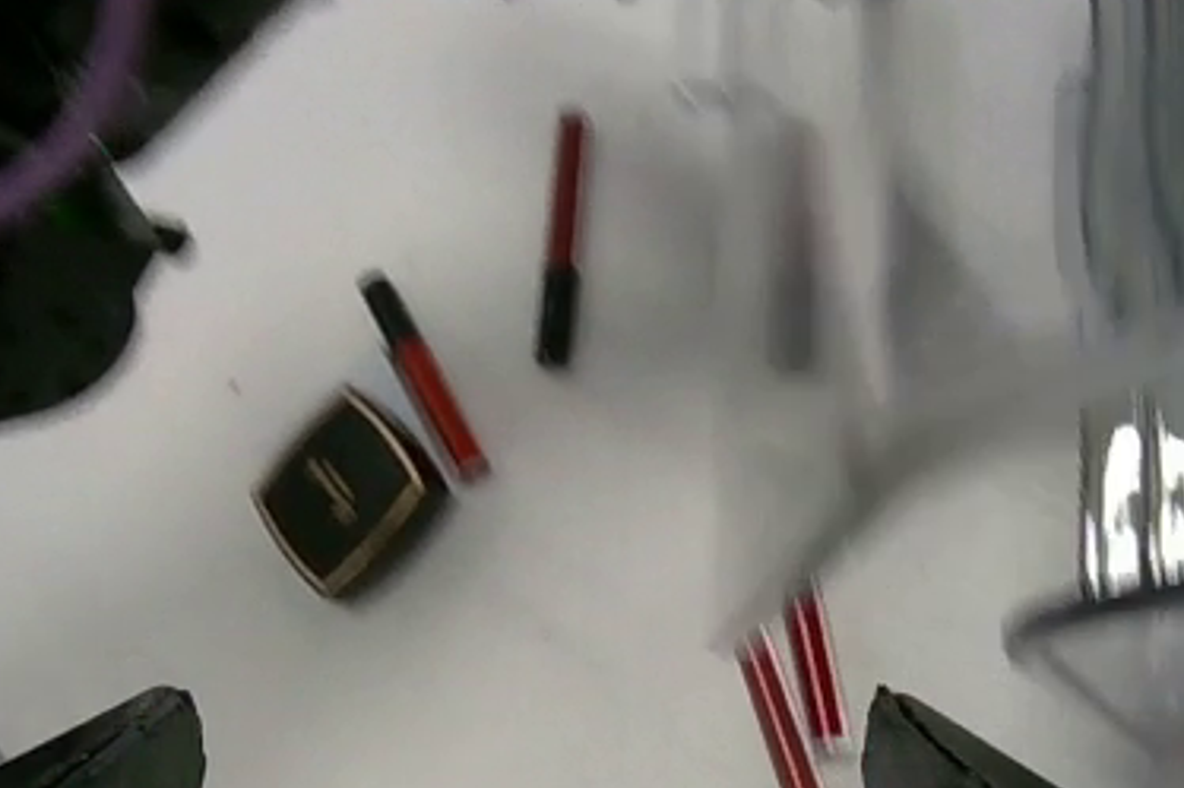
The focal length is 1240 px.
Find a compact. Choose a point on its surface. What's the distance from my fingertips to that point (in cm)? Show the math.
Where the fingertips would meet: pixel (531, 717), depth ≈ 14.9 cm
Compact: pixel (352, 495), depth ≈ 47.4 cm
Ahead = object depth - fingertip depth = 47.4 - 14.9 = 32.5 cm
Right of the fingertips ≈ -8.2 cm
Down from the fingertips ≈ -4.9 cm
Straight-line distance = √(ahead² + right² + down²) = √(32.5² + (-8.2)² + (-4.9)²) = 33.9 cm
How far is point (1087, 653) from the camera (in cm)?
37.7
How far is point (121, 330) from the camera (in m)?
0.313
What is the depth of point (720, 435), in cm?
44.2
